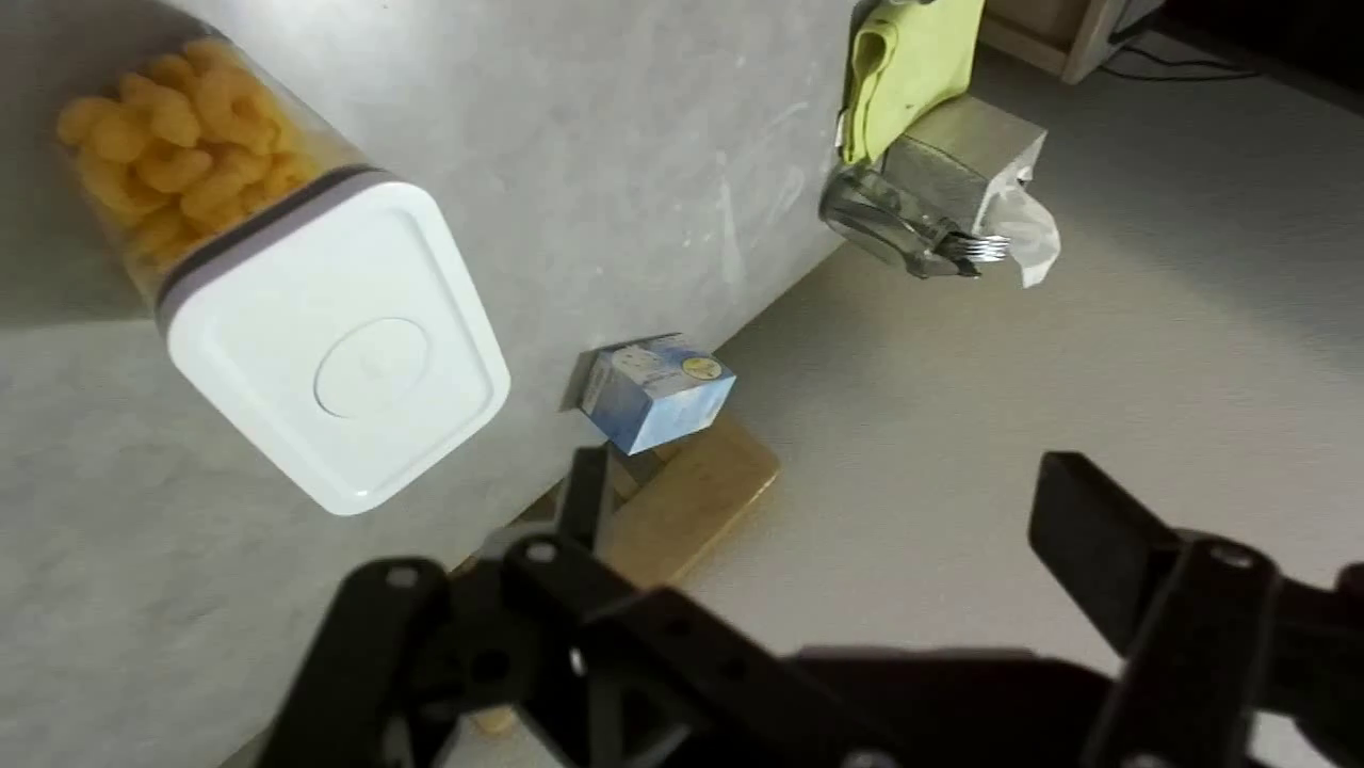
Should a planner that only sees the left half of the picture be able to grasp the lid?
=> Yes
Which half of a non-mirrored copy of this photo contains the round button at (371, 369), left or right?
=> Left
Turning the picture 90 degrees anticlockwise into portrait, which half would hold the lid, the bottom or top?
=> Bottom
If one arm comes in from the left edge of the photo and another from the right, which arm is farther from the round button at (371, 369), left or right?
=> Right
